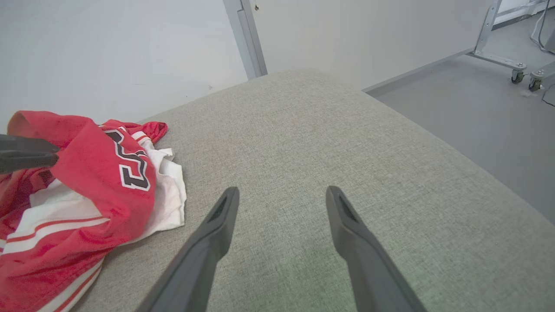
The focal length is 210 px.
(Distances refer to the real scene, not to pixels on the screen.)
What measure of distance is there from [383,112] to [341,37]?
0.539 m

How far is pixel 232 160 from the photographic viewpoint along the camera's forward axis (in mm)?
246

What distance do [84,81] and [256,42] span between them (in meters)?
0.434

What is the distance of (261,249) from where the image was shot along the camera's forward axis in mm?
175

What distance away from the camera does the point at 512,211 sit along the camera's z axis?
0.172 m

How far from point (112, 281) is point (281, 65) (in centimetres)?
67.0

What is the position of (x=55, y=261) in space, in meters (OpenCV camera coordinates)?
(-0.160, 0.077, 0.147)

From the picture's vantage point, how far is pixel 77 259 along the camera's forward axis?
0.162 m

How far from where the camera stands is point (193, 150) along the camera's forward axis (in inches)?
10.77

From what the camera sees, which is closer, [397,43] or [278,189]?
[278,189]

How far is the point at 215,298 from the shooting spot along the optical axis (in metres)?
0.159

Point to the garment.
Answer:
(96, 173)

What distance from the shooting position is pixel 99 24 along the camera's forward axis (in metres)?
0.410

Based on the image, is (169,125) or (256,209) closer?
(256,209)

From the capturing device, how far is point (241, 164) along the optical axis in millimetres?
241

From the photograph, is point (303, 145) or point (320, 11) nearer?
point (303, 145)

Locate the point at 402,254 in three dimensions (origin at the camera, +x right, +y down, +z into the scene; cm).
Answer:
(9.4, 7.4, 15.7)

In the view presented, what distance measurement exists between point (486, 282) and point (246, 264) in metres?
0.170
